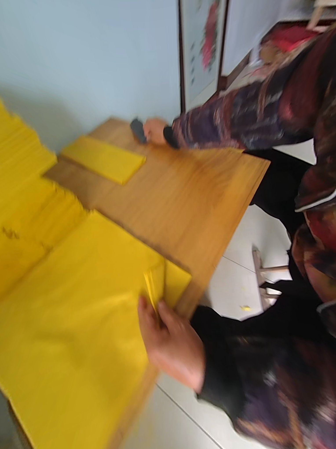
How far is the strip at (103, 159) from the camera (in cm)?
49.6
